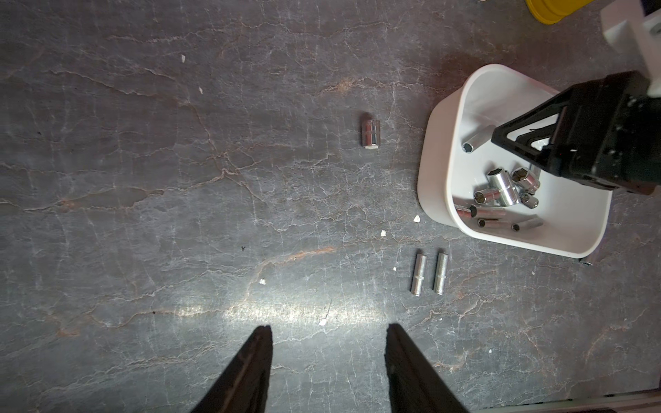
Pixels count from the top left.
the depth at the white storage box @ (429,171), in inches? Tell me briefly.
Looking through the camera, the white storage box @ (429,171) is about 10.0 in away.

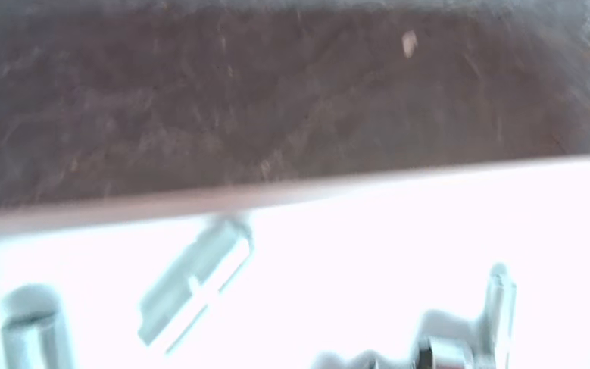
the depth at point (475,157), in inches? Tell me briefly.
Looking through the camera, point (475,157) is about 7.9 in away.

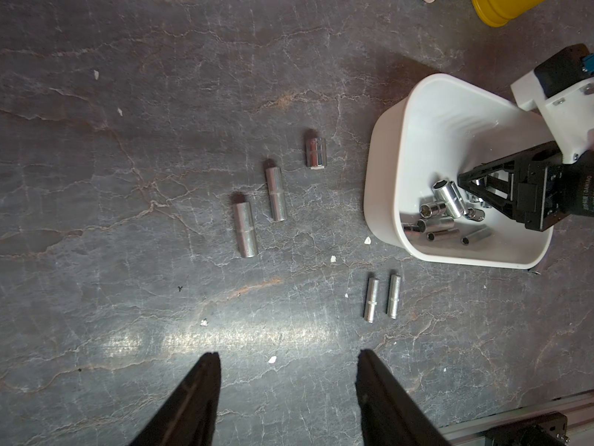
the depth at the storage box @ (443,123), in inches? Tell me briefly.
Looking through the camera, the storage box @ (443,123) is about 12.1 in away.

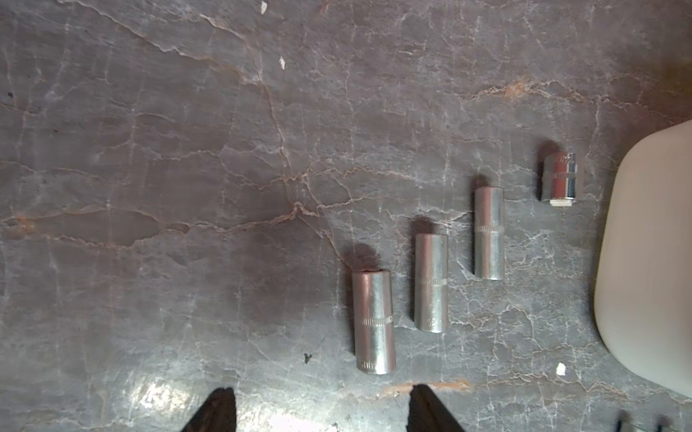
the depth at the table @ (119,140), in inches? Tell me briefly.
Looking through the camera, the table @ (119,140) is about 5.6 in away.

